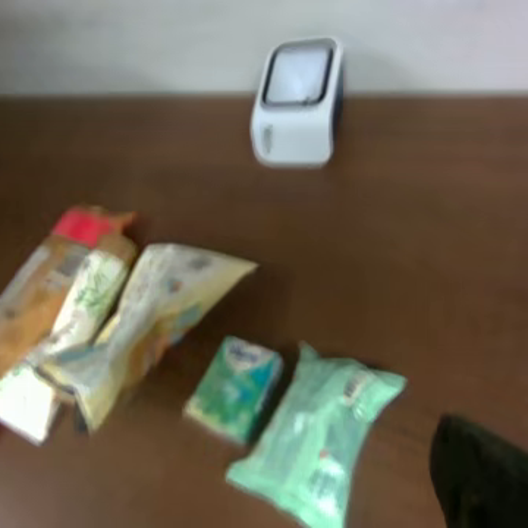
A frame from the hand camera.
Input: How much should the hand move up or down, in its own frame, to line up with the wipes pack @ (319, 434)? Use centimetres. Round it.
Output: Down 17 centimetres.
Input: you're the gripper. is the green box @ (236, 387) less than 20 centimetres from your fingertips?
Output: No.
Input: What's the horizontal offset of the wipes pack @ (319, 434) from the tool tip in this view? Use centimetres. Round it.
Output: Right 8 centimetres.
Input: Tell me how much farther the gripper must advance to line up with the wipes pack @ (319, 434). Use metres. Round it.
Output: 0.17 metres.
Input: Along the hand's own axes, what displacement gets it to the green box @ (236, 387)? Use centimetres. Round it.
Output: Right 3 centimetres, then down 17 centimetres, then forward 23 centimetres.
